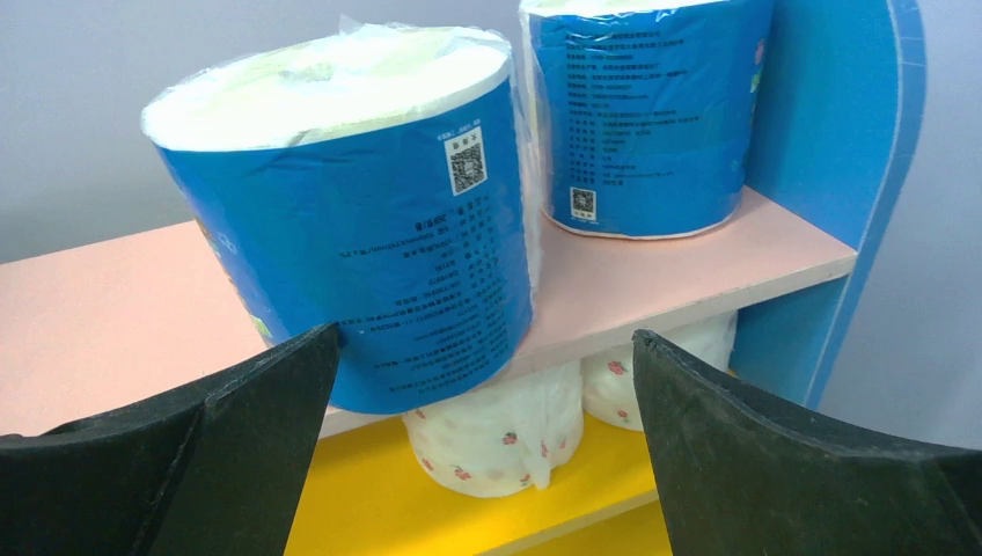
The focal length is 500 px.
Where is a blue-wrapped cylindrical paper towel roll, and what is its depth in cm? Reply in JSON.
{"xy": [336, 139], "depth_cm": 11.4}
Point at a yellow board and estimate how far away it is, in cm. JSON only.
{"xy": [376, 510], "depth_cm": 28.5}
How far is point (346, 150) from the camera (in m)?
0.12
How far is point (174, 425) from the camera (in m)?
0.08
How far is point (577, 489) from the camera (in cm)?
28.3
